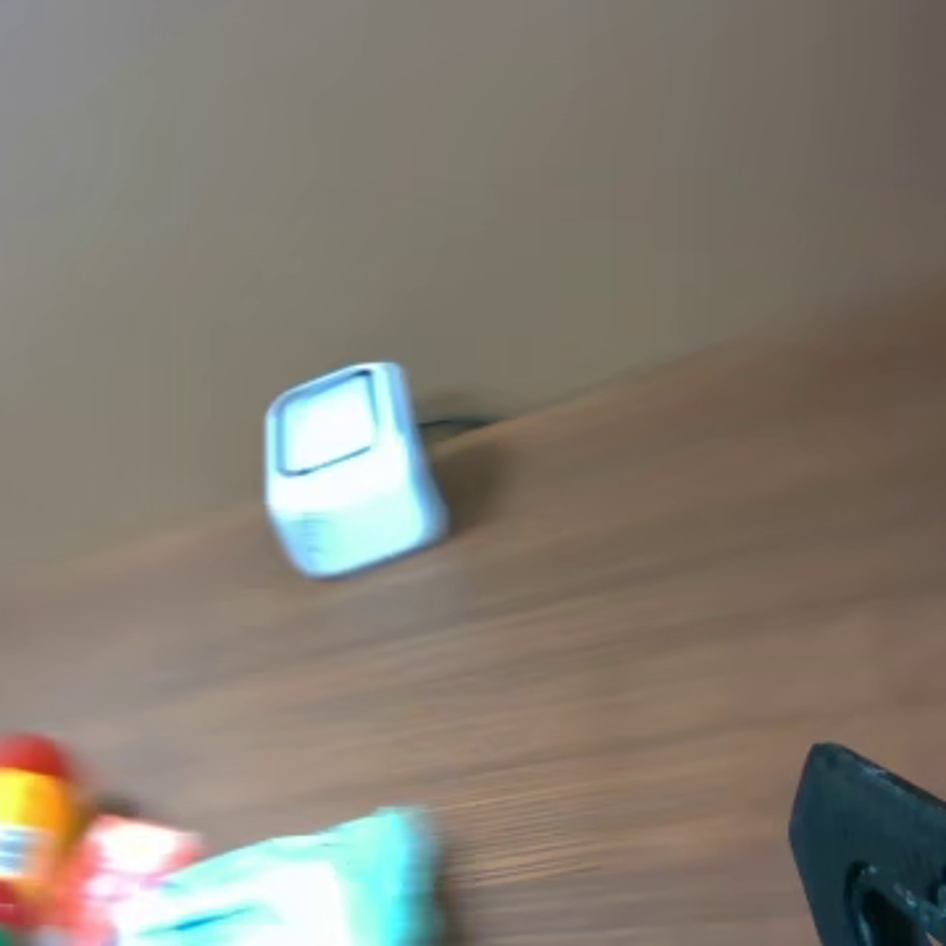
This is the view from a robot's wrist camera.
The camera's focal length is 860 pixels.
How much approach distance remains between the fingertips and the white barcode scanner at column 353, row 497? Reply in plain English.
About 38.5 centimetres, forward only.
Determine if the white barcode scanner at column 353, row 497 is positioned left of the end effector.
yes
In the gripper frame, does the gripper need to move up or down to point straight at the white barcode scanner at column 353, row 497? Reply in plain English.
Move down.
